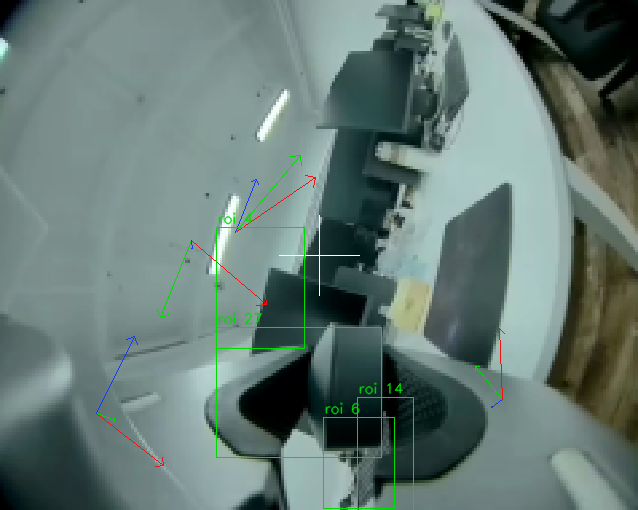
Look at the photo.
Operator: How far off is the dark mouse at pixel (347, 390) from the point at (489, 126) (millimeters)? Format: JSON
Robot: {"value_mm": 440}
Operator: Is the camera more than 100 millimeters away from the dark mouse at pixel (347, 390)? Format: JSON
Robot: {"value": false}
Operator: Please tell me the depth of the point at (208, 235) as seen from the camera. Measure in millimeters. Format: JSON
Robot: {"value_mm": 2969}
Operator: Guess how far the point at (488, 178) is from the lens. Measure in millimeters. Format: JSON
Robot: {"value_mm": 203}
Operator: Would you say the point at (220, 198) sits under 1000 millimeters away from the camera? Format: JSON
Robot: {"value": false}
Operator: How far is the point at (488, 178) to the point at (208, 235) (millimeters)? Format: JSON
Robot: {"value_mm": 3544}
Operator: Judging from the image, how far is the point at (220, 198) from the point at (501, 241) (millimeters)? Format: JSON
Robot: {"value_mm": 3567}
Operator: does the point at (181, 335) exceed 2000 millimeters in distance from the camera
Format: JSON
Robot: {"value": true}
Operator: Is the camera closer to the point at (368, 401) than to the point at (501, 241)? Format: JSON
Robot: {"value": true}
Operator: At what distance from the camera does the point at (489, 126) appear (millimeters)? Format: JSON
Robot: {"value_mm": 203}
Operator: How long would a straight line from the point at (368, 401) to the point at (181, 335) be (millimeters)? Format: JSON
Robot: {"value_mm": 3468}
